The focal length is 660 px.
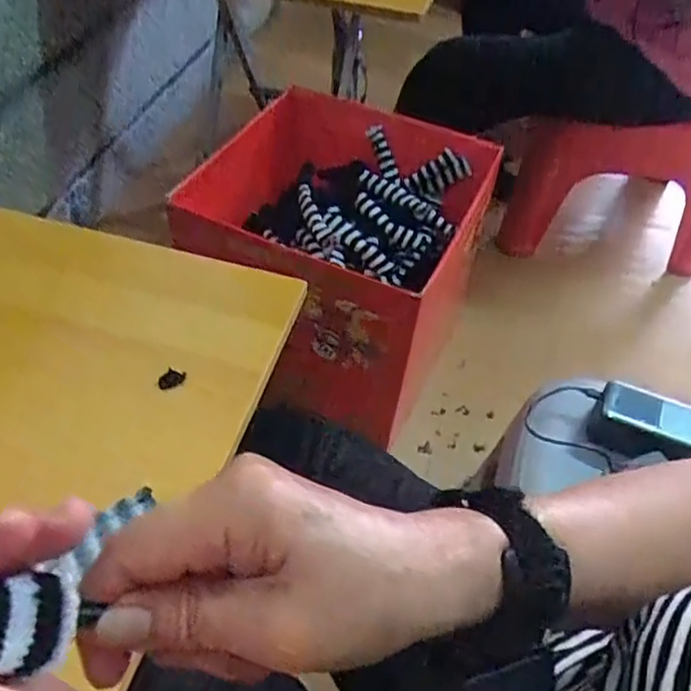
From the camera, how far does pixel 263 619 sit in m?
0.203

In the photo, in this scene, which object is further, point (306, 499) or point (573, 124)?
point (573, 124)

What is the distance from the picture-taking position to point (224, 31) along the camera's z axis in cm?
152.9

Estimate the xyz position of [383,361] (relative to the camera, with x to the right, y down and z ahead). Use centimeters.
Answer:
(5.3, 2.2, 91.8)

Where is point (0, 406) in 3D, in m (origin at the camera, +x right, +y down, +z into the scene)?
(-0.238, 0.042, 0.457)

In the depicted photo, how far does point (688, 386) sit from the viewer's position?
5.254 feet

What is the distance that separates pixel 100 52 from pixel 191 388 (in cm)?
117.8

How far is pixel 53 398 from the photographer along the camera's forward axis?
1.532 feet

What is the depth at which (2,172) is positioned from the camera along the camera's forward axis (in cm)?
116.5

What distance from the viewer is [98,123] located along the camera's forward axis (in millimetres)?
1425

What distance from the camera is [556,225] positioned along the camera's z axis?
1.459 m

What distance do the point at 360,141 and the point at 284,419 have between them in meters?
0.686

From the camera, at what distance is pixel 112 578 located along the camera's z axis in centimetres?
21.2

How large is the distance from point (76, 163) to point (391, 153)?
26.73 inches

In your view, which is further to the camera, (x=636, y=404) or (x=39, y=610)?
(x=636, y=404)

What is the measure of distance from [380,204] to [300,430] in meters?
0.504

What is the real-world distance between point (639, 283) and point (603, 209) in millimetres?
184

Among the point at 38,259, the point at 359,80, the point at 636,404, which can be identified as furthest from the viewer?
the point at 359,80

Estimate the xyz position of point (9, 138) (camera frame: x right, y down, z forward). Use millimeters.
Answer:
(-598, -369, 1178)

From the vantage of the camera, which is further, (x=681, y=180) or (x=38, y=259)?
(x=681, y=180)

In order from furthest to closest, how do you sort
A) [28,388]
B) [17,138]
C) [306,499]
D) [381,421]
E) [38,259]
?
[17,138] → [381,421] → [38,259] → [28,388] → [306,499]

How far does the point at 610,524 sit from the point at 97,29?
1449 millimetres

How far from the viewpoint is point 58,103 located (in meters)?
1.277
